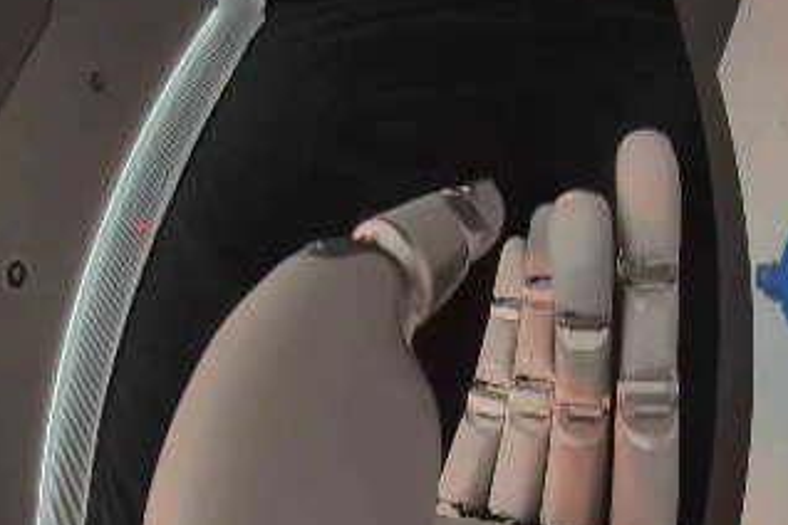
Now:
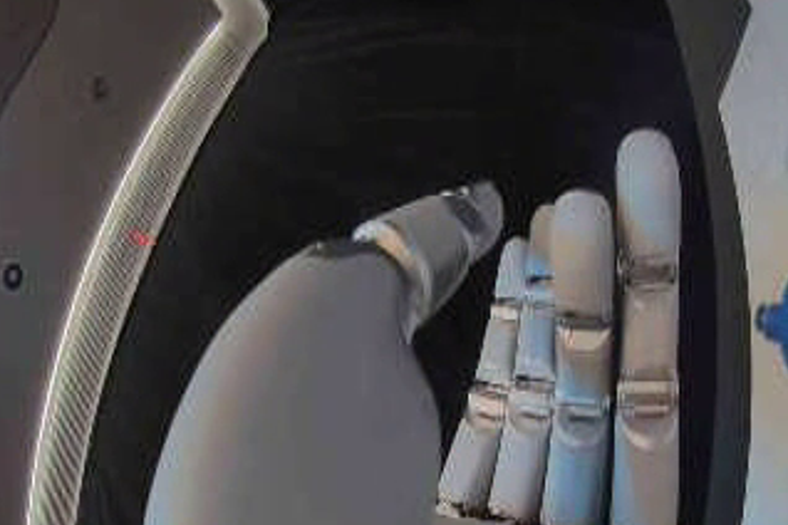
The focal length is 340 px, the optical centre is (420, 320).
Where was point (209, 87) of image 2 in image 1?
[207, 76]
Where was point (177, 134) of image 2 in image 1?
[175, 124]
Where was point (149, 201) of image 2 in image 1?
[150, 192]
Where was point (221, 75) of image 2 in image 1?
[219, 63]
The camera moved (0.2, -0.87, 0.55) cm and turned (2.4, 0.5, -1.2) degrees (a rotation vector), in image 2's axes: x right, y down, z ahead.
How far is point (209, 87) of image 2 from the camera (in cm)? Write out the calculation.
Match in image 1: (207, 76)
Lens distortion: too large to triangulate
Depth ≈ 156.6 cm
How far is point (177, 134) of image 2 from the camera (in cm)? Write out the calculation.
Match in image 1: (175, 124)
Lens distortion: too large to triangulate
Depth ≈ 149.0 cm
